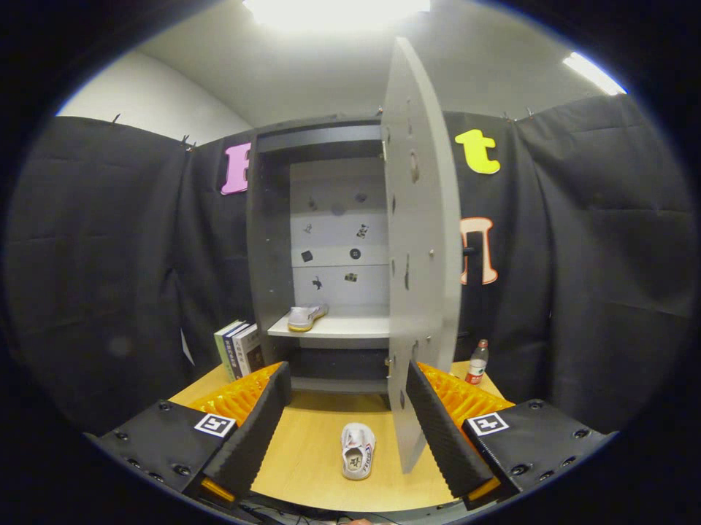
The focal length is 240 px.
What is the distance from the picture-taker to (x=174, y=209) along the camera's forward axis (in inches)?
40.01

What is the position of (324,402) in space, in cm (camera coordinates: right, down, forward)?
(-8.9, 53.0, 66.4)

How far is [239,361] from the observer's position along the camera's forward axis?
0.698 meters

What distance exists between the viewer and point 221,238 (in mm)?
1029

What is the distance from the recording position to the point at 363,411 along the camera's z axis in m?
0.608

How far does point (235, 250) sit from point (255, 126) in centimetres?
254.7

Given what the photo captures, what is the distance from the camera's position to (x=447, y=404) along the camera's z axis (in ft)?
0.290

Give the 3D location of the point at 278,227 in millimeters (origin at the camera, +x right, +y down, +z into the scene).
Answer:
(-236, -132, 754)

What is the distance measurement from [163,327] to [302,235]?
0.875 metres

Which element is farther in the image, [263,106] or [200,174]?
[263,106]

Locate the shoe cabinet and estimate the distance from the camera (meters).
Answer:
[326, 247], 0.869 meters

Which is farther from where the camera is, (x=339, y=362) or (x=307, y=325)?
(x=339, y=362)

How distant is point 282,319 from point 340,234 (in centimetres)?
39.9

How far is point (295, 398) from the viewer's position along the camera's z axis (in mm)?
680

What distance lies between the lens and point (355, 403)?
0.654 metres

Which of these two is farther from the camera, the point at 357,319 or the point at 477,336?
the point at 477,336

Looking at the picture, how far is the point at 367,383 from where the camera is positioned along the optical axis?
61.7cm

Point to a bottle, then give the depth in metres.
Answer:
(477,362), 0.687 metres

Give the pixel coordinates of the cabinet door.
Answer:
(417, 247)

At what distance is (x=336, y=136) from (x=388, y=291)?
0.615 m
